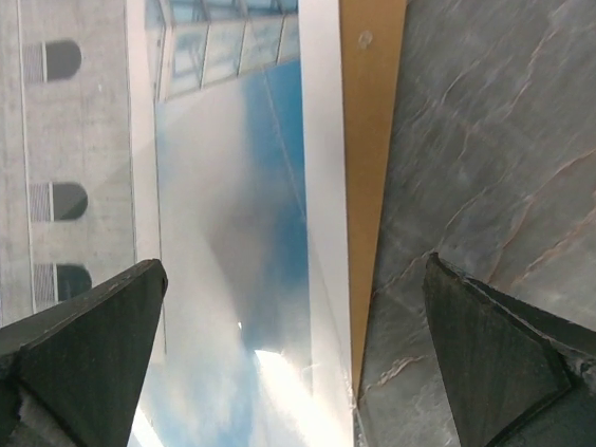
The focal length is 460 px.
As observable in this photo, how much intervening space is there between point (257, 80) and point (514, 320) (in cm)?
12.1

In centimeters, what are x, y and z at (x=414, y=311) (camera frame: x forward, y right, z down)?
(16.2, 4.1, 3.1)

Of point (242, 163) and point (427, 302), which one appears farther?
point (242, 163)

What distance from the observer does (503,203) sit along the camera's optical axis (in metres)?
0.15

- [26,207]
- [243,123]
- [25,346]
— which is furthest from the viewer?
[26,207]

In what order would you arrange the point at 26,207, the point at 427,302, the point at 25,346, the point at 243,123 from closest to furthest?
the point at 25,346 → the point at 427,302 → the point at 243,123 → the point at 26,207

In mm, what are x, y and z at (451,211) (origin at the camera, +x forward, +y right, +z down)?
(157, 53, -4)

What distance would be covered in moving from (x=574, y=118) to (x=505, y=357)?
3.70 inches

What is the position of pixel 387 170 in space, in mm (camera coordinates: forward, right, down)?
(162, 32, -19)

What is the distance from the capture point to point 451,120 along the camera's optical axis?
6.12 inches

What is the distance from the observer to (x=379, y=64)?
15.8 cm

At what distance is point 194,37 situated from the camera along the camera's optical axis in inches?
6.87

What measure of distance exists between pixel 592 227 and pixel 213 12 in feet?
0.50

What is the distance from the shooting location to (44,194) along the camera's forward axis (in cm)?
19.6

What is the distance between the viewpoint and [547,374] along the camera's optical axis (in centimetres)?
7.6

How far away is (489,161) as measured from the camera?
0.15 meters

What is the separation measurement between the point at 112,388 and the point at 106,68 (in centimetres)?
13.3

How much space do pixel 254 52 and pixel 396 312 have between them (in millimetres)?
108

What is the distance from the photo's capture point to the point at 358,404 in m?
0.17

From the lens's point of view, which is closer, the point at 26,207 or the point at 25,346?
the point at 25,346

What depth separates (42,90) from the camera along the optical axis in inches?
7.64

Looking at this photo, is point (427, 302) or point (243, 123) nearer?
point (427, 302)

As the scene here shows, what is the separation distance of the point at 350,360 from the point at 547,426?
95 millimetres
